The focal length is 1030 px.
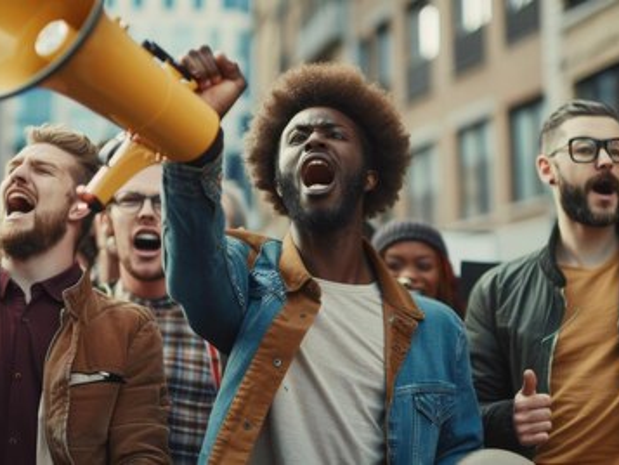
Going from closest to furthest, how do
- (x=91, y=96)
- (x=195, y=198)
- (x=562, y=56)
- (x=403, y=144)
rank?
(x=91, y=96) < (x=195, y=198) < (x=403, y=144) < (x=562, y=56)

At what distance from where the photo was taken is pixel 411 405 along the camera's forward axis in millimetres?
3408

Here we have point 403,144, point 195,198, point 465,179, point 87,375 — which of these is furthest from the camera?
point 465,179

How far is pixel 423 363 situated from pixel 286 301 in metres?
0.54

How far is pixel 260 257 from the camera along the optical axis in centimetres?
357

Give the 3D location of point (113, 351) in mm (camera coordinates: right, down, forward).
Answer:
(-690, 418, 3635)

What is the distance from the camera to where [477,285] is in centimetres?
460

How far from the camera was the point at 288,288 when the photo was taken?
3389 mm

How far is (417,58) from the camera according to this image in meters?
23.2

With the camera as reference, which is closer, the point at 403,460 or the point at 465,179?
the point at 403,460

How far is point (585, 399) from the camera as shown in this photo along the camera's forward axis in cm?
408

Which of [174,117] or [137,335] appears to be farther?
[137,335]

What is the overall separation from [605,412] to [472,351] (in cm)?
63

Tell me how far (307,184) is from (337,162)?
0.14m

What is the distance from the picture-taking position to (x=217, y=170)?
2.91 m

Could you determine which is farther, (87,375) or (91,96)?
(87,375)

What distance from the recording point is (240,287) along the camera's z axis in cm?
334

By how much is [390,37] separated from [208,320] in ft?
71.8

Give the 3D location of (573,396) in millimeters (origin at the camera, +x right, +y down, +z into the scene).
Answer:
(1049, 652, 4095)

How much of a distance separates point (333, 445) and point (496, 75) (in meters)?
17.5

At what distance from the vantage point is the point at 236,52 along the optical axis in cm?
6112

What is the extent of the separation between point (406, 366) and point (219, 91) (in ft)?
3.97

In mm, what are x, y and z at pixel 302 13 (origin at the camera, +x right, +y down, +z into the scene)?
(-215, -6791, 31908)
